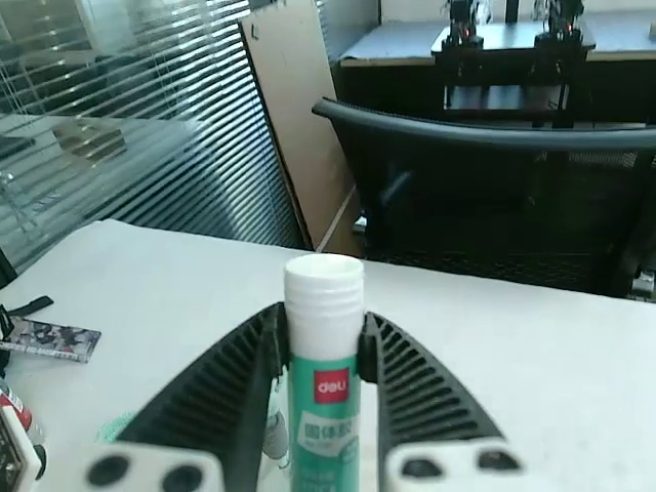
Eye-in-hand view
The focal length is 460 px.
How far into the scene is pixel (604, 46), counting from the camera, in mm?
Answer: 1295
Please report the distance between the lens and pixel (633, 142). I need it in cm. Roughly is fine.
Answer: 53
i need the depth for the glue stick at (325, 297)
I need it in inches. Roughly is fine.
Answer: 5
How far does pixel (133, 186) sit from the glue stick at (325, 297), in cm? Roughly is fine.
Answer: 93
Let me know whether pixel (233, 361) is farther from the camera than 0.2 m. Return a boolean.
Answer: false
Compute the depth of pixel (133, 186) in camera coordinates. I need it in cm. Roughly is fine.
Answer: 94
